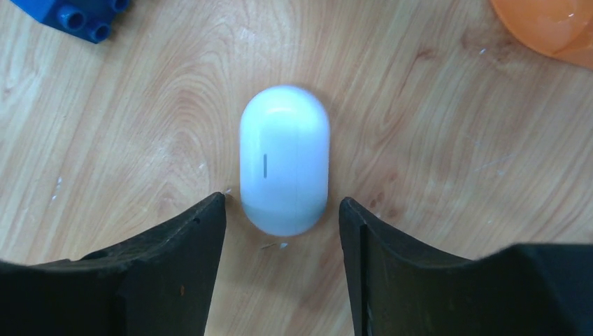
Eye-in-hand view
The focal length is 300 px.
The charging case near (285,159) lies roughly 29 mm from the fingertips.
